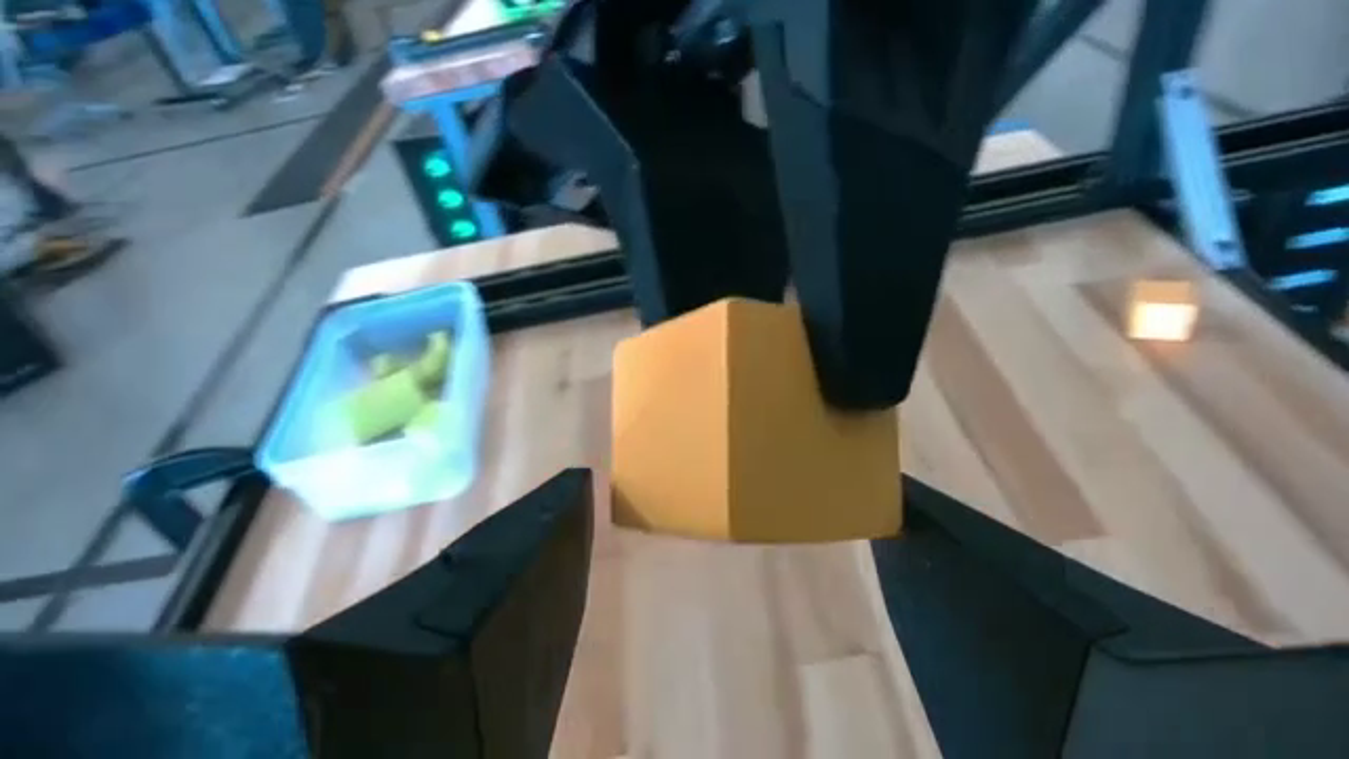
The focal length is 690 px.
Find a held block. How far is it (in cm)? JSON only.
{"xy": [751, 422], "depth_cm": 8.5}
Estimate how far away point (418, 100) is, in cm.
147.3
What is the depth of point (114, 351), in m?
2.608
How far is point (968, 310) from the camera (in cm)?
51.6
